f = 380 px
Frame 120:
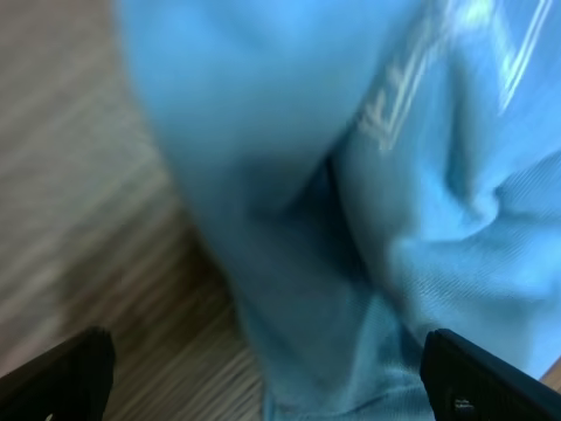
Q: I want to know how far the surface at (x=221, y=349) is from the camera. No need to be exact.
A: 12 cm
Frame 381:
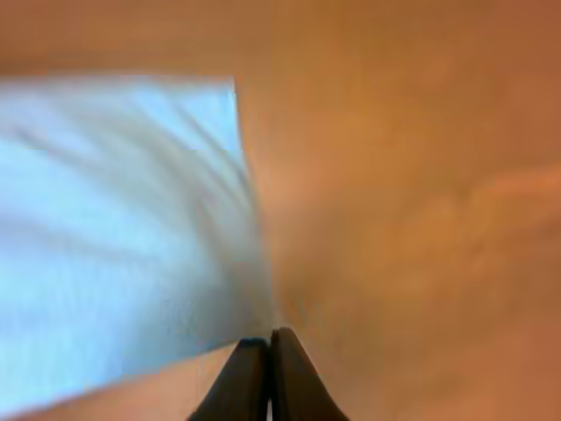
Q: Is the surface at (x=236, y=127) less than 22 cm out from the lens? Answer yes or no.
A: No
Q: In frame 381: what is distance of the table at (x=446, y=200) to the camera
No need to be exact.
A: 37 cm
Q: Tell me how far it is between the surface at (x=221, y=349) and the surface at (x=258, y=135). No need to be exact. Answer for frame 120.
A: 7 cm
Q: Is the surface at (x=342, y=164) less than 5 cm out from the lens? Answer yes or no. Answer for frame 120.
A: No
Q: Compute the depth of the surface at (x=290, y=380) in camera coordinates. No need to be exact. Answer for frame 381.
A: 7 cm
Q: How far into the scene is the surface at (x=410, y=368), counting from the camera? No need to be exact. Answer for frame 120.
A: 13 cm
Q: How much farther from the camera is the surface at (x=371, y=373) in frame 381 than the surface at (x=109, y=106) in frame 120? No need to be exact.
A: 23 cm
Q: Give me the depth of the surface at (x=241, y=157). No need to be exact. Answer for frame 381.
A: 35 cm
